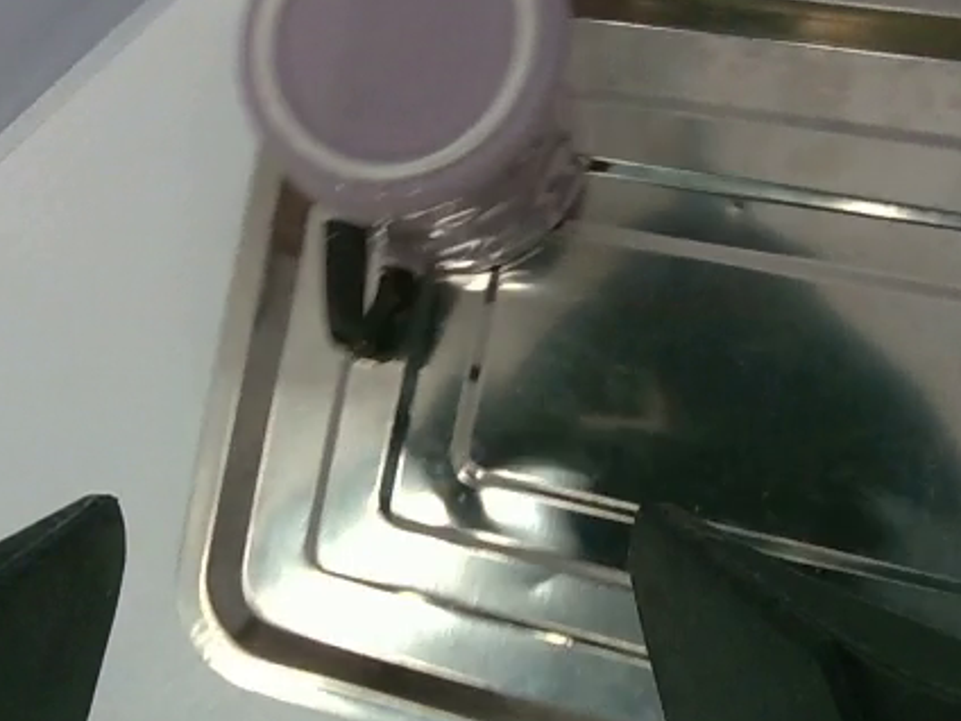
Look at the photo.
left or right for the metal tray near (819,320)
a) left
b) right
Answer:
b
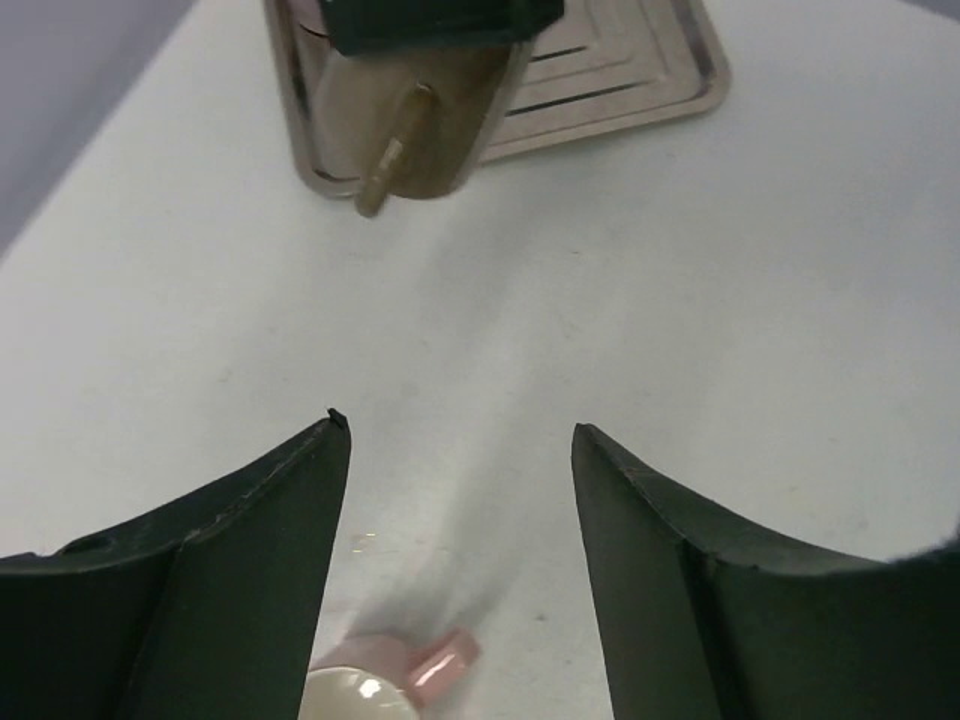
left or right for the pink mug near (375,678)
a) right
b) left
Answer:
b
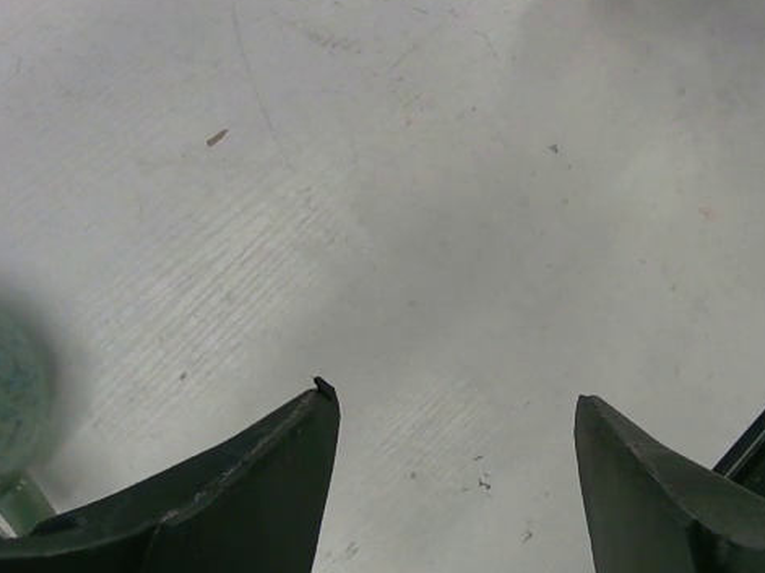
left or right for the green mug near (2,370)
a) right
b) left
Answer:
b
